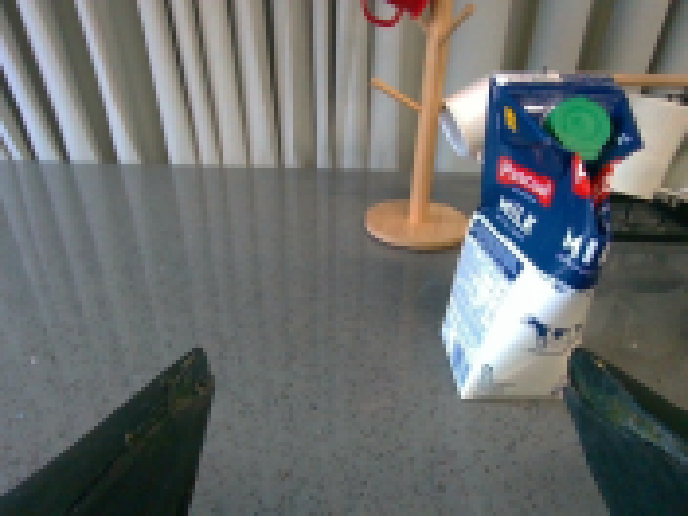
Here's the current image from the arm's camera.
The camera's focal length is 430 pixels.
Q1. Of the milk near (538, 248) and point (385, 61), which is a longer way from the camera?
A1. point (385, 61)

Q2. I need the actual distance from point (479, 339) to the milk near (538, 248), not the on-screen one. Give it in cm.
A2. ~7.3 centimetres

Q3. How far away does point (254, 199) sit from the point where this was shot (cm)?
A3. ~60.7 centimetres

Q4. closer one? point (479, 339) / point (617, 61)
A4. point (479, 339)

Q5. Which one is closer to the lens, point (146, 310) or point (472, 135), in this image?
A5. point (146, 310)

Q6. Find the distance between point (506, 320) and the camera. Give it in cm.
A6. ~25.0 centimetres

